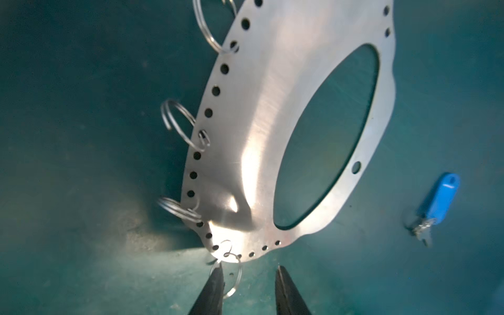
the blue-tagged key near x=450, y=180 L/R ... Right
measured depth of the blue-tagged key near x=450, y=180 ... 16.7 cm
